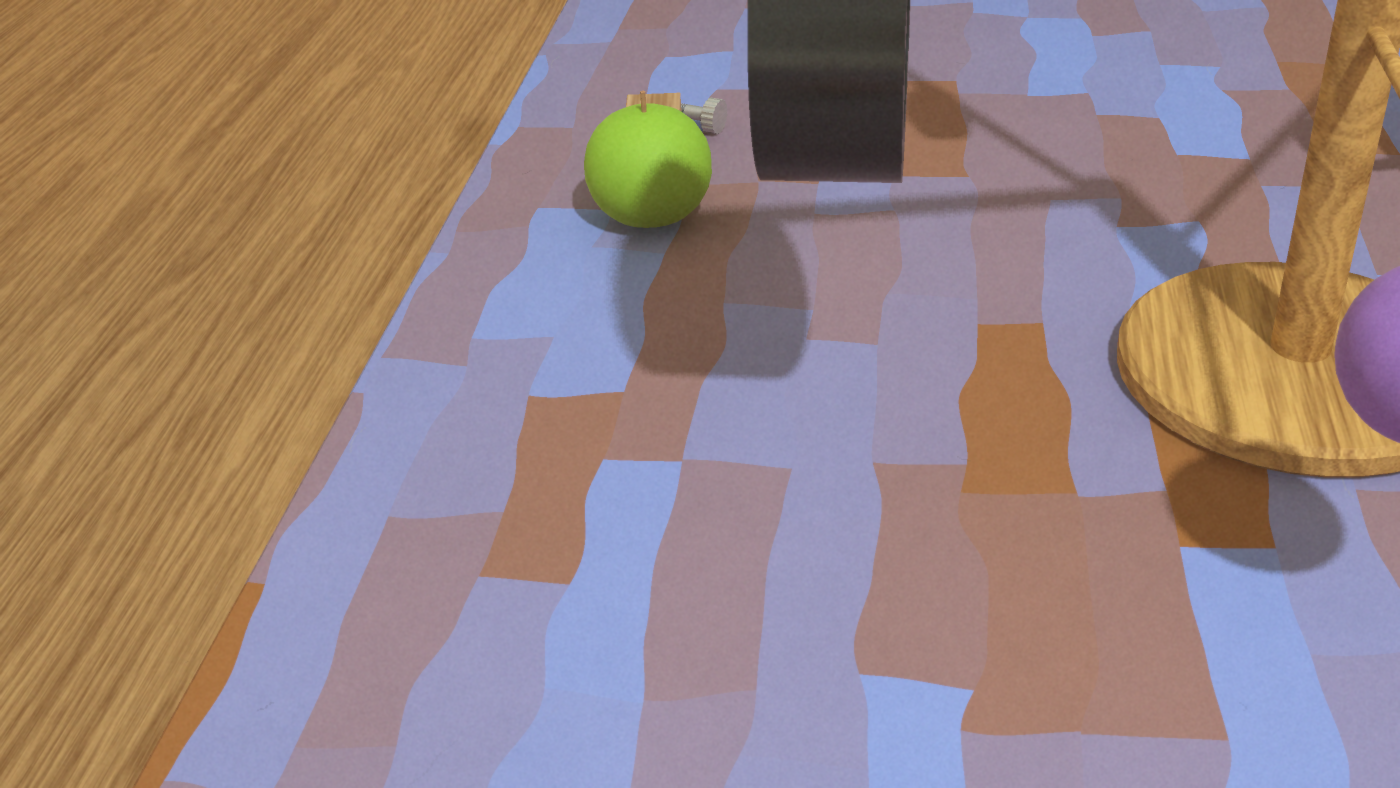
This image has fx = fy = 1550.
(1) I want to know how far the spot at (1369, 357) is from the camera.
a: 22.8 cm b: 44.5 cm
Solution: b
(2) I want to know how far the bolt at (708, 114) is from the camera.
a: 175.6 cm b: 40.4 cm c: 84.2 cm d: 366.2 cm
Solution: c
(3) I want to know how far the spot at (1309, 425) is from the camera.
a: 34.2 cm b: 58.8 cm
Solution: b
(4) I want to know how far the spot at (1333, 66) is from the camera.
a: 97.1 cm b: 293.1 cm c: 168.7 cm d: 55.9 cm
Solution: d
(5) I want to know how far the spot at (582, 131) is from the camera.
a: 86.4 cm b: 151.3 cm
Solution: a
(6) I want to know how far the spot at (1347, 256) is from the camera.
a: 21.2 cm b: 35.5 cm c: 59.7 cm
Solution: c
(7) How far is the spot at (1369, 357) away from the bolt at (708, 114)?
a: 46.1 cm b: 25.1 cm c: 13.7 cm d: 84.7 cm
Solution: a
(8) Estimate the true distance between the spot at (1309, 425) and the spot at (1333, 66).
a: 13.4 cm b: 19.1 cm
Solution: a
